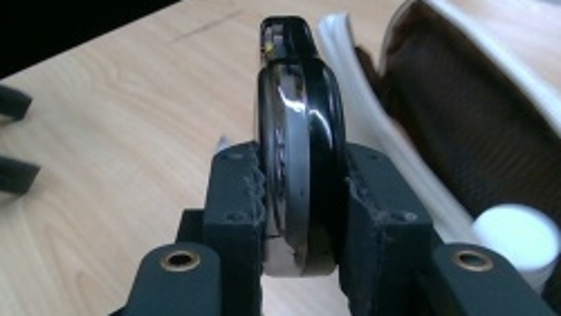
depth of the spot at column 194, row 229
3.3 in
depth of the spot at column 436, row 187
6.5 in
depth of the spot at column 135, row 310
2.4 in
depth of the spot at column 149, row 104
15.7 in
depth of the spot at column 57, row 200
12.8 in
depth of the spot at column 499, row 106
8.8 in
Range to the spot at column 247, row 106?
15.2 in
